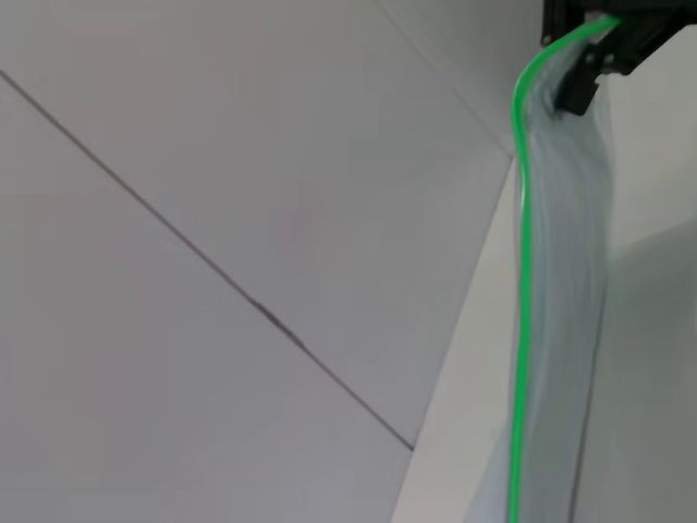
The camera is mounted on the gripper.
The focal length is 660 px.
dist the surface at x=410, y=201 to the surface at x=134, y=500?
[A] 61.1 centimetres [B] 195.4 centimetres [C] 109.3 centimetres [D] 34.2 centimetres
D
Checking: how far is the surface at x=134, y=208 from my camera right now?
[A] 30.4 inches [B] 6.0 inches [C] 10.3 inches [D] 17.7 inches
D
